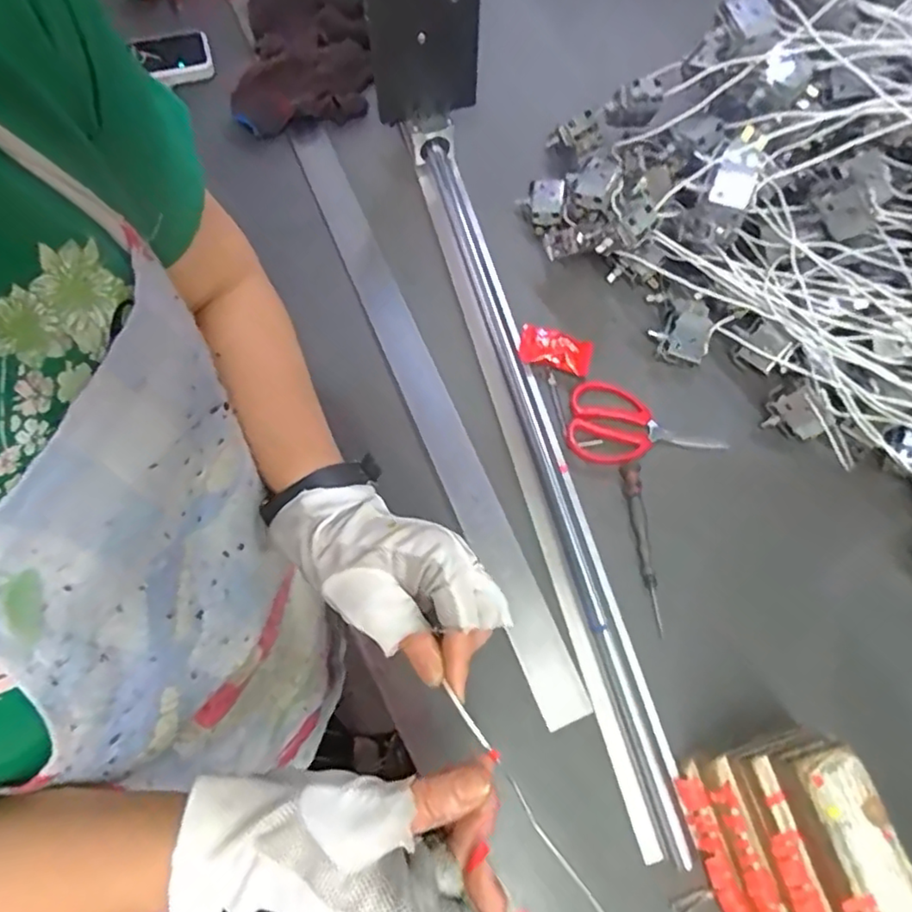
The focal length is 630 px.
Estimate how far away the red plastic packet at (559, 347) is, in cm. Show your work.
Edge pixels: (519, 340), (591, 360)
Real size ≈ 6.9 cm
Apparent size = √((591 − 519)² + (360 − 340)²) = 75 px
Depth = focal length × real size ÷ apparent size = 630 × 6.9 ÷ 75 = 58.0 cm
